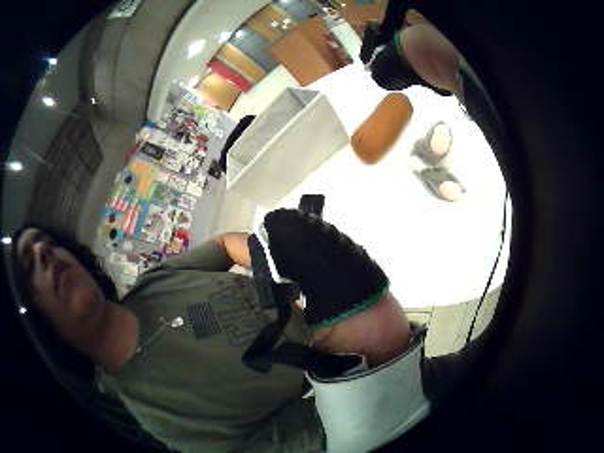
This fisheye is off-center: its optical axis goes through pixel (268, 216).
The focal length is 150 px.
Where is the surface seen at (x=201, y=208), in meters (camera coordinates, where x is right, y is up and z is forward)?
(-1.130, 0.139, 2.335)

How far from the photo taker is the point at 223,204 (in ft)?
8.485

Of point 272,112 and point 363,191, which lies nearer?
point 363,191

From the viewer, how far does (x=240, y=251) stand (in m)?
0.392

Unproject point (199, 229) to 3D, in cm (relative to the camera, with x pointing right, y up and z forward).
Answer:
(-112.3, -20.6, 224.5)

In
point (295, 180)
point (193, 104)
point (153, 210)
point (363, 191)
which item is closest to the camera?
point (363, 191)

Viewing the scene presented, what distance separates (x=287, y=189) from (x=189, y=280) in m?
0.343

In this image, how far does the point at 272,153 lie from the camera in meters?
0.317

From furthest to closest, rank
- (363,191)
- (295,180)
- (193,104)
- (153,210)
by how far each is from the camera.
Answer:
(193,104) > (153,210) > (295,180) > (363,191)

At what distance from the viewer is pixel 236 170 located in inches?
18.82

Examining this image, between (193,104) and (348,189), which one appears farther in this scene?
(193,104)

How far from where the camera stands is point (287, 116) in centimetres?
43.6

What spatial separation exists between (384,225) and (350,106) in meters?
0.378

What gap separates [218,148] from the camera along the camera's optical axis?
9.132 ft

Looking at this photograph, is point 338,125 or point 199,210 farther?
point 199,210

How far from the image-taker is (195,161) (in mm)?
2379

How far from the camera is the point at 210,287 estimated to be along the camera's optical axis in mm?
276

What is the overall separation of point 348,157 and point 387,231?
7.98 inches

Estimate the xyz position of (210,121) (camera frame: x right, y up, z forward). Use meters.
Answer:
(-1.270, 2.107, 2.738)

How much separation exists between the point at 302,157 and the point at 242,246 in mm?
281

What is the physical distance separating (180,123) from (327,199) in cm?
317.0

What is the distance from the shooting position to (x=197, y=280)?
0.290 m

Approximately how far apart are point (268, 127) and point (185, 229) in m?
2.123
